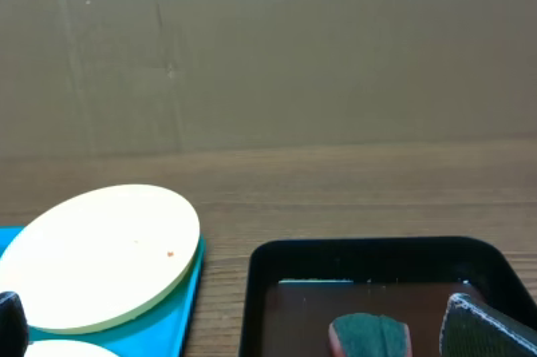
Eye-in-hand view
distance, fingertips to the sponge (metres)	0.22
